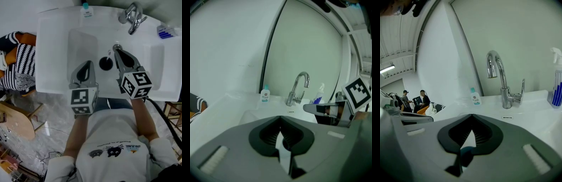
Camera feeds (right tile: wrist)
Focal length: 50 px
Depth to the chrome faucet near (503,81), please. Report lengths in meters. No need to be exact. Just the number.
0.21
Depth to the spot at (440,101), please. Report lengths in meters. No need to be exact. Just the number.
1.02
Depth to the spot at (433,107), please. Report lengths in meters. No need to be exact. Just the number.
1.35
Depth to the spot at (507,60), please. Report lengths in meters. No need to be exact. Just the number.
0.33
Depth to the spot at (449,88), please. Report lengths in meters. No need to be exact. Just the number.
0.62
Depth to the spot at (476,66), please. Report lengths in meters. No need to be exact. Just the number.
0.49
